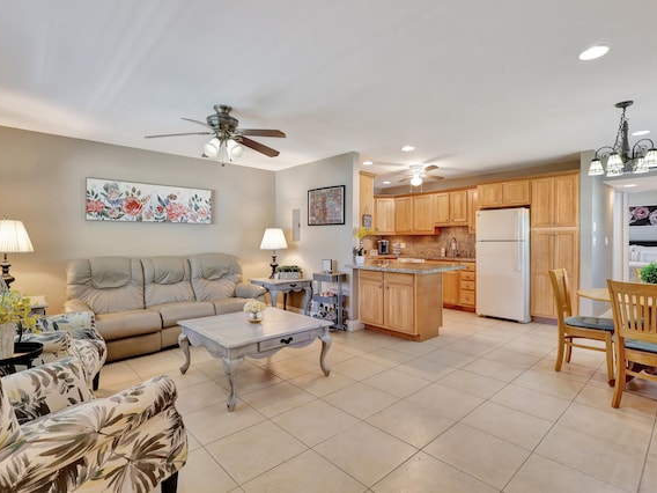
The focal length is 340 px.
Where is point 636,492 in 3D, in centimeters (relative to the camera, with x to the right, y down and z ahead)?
(155, 123, 168)

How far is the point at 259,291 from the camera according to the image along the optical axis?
15.4 ft

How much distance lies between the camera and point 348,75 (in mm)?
2604

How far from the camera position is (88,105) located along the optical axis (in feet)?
10.6

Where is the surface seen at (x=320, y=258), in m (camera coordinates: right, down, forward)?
(-0.11, 0.19, 5.33)

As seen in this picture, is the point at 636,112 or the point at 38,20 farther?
the point at 636,112

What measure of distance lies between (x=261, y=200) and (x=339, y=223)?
1696 mm

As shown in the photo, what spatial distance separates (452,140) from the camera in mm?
4226

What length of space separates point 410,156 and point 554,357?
316 cm

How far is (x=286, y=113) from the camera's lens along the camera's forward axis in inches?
133

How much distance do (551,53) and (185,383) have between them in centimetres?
382

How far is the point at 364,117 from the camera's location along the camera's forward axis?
3473 millimetres

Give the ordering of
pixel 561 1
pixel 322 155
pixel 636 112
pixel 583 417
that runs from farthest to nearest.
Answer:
pixel 322 155 → pixel 636 112 → pixel 583 417 → pixel 561 1

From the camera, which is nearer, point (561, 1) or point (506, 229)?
point (561, 1)

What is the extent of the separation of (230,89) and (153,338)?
2.75m

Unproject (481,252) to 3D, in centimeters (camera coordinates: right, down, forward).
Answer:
(252, 10, 557)

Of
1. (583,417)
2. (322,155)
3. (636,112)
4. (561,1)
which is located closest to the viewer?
(561,1)

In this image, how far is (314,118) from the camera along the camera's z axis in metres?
3.51

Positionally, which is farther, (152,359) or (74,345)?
(152,359)

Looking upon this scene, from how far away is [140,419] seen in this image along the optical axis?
139cm

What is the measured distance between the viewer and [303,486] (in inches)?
69.9

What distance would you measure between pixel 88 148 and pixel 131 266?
5.11 feet

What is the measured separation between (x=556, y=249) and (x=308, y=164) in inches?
156
